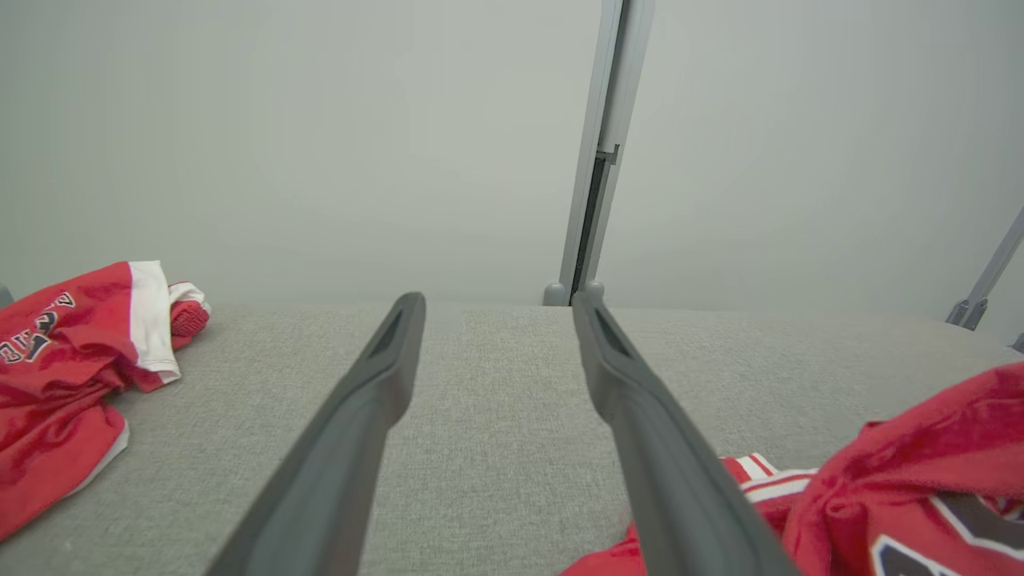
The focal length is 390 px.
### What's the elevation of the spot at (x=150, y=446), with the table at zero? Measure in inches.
0.0

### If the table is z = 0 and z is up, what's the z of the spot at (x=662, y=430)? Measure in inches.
5.7

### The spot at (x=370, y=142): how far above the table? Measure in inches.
5.3

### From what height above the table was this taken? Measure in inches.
7.6

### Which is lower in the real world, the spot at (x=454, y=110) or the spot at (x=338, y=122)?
spot at (x=338, y=122)

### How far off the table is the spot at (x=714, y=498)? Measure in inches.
5.7

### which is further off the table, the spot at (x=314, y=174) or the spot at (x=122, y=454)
spot at (x=314, y=174)

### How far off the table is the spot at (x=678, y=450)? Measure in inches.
5.7

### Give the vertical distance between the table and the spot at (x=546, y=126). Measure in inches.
6.8

